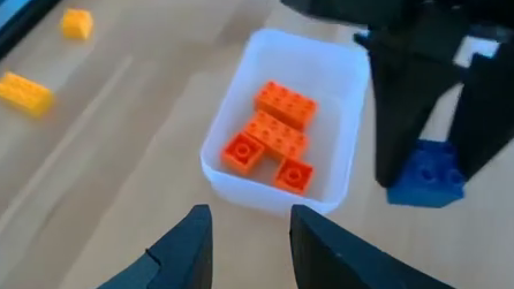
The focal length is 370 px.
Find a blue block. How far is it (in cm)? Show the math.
Pixel: (430, 185)
Edge pixels: (424, 207), (430, 140)
Apparent span = sqrt((430 - 424)^2 + (207 - 140)^2) = 67 px
Physical span: about 3.7 cm
Distance from the camera = focal length * physical span / apparent span = 370 * 3.7 / 67 = 20.4 cm
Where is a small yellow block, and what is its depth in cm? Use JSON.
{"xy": [30, 96], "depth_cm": 42.7}
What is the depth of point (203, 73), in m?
0.47
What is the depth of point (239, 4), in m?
0.54
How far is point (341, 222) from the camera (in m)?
0.36
